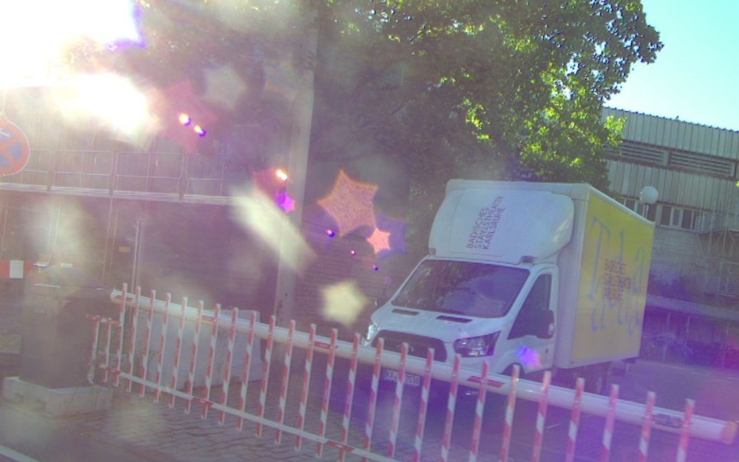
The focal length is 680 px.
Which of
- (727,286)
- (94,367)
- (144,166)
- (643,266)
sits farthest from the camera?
(727,286)

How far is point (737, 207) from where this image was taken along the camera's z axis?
43.2 meters

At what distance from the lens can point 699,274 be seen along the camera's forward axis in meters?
44.7

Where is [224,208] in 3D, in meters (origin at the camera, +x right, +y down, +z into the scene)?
(-3.47, -0.47, 16.83)

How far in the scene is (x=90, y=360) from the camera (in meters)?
6.97

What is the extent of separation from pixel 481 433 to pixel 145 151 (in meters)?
14.4

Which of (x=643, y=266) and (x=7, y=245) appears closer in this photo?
(x=643, y=266)

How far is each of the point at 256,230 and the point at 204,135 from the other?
2373 mm

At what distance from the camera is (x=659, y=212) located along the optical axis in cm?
4519

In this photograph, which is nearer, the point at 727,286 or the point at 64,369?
the point at 64,369

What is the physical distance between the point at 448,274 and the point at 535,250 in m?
1.76

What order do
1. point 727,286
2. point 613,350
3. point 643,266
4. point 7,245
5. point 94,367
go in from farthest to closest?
point 727,286
point 7,245
point 643,266
point 613,350
point 94,367

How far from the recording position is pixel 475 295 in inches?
392

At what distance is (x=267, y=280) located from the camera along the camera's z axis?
44.6ft

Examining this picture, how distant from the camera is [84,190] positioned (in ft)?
61.3

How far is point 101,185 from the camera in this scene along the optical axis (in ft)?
66.2

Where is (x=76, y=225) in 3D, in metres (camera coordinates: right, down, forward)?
(-8.51, -0.09, 20.62)

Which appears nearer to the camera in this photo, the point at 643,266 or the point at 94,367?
the point at 94,367

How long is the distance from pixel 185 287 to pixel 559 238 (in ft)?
24.2

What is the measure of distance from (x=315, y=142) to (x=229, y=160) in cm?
240

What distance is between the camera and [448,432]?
784 centimetres

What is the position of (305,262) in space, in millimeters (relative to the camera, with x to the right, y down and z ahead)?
(-1447, 744, 15834)

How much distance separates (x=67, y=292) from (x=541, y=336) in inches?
206
